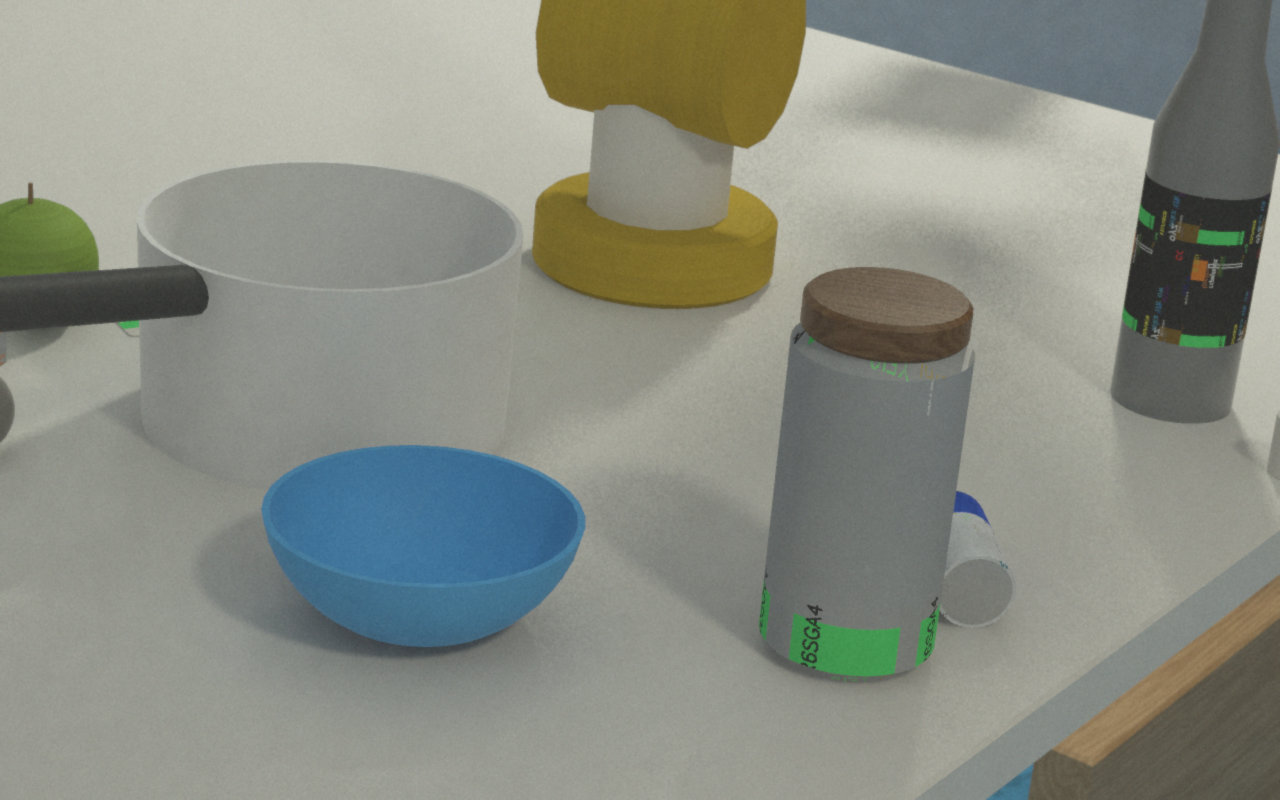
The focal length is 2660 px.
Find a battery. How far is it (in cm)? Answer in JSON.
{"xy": [975, 569], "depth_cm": 106.6}
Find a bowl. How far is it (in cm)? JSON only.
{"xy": [422, 540], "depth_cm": 108.5}
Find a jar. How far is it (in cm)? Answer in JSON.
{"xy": [867, 472], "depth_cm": 98.6}
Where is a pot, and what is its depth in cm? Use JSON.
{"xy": [298, 349], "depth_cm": 111.2}
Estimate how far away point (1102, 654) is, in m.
1.07
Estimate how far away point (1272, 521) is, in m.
1.20
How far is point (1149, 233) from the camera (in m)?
1.27
